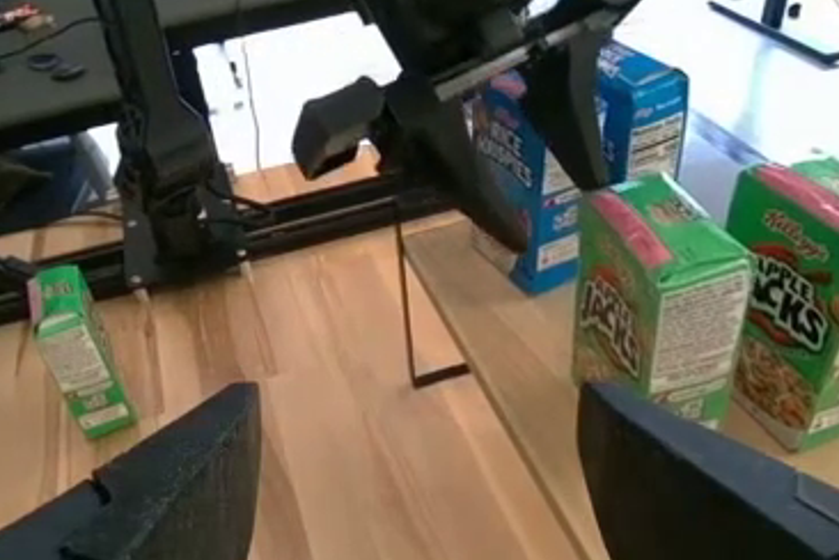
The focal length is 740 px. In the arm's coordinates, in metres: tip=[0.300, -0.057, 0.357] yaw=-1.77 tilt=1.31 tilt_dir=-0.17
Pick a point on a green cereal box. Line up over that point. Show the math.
Green cereal box: at (668, 269)
Spot straight below the gripper: below the image
Error right in the image ~ 0.098 m
Error up in the image ~ 0.155 m
Image right, in the arm's axes = (cos(yaw), sin(yaw)) = (cos(-1.77), sin(-1.77)) = (-0.198, -0.980)
Image up, in the arm's axes = (-sin(yaw), cos(yaw)) = (0.980, -0.198)
Move = error right * image right + error up * image up = 0.098 * (-0.198, -0.980) + 0.155 * (0.980, -0.198) = (0.132, -0.127) m
New position = tip + move = (0.300, -0.057) + (0.132, -0.127) = (0.432, -0.184) m
Length of the move = sqrt(0.132**2 + (-0.127)**2) = 0.183 m
Lined up to begin with (within 0.02 m)? 0.183 >= 0.02, so no
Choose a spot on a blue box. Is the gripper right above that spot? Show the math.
Blue box: at (643, 99)
Spot straight below the gripper: below the image
Error right in the image ~ 0.135 m
Error up in the image ~ 0.307 m
Image right, in the arm's axes = (cos(yaw), sin(yaw)) = (cos(-1.77), sin(-1.77)) = (-0.198, -0.980)
Image up, in the arm's axes = (-sin(yaw), cos(yaw)) = (0.980, -0.198)
Move = error right * image right + error up * image up = 0.135 * (-0.198, -0.980) + 0.307 * (0.980, -0.198) = (0.274, -0.193) m
New position = tip + move = (0.300, -0.057) + (0.274, -0.193) = (0.574, -0.250) m
Length of the move = sqrt(0.274**2 + (-0.193)**2) = 0.335 m
Lined up (within 0.02 m)? 0.335 >= 0.02, so no
